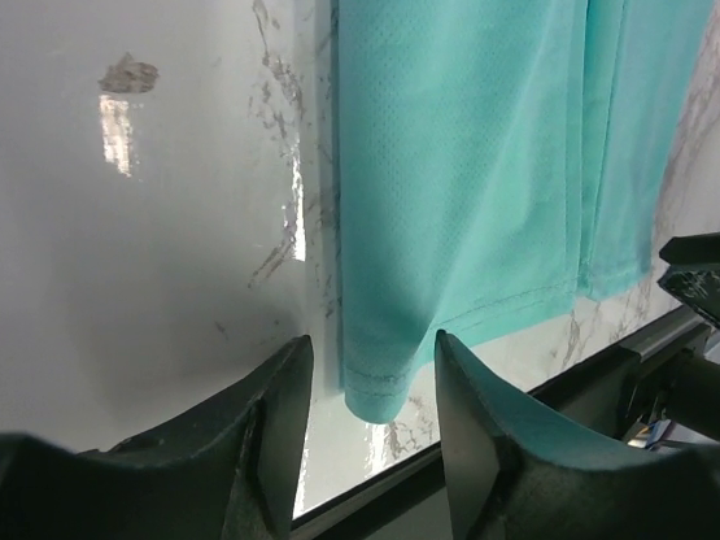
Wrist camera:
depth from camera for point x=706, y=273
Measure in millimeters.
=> 244 millimeters
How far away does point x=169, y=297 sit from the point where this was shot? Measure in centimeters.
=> 11.9 centimeters
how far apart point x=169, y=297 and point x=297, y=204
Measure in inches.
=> 1.6 inches
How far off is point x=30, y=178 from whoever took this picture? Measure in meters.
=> 0.094 meters
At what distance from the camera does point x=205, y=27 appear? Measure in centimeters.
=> 10.7 centimeters
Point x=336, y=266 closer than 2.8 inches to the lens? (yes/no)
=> no
